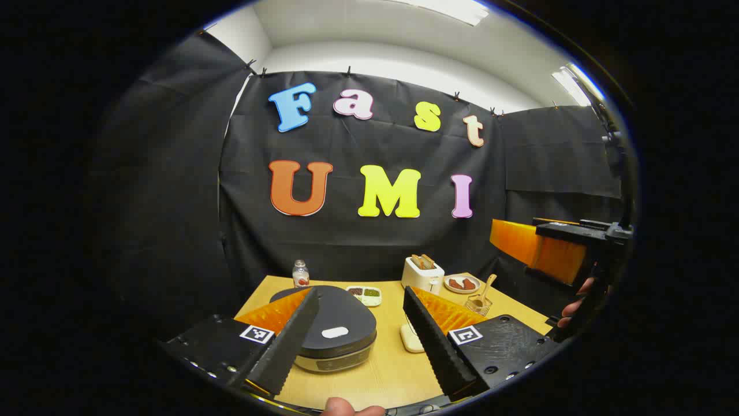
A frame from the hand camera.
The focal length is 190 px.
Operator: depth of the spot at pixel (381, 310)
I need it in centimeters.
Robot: 58
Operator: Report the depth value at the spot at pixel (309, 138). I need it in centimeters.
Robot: 84
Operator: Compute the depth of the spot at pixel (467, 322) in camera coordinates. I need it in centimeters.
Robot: 8
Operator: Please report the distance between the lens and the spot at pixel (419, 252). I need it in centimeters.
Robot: 95
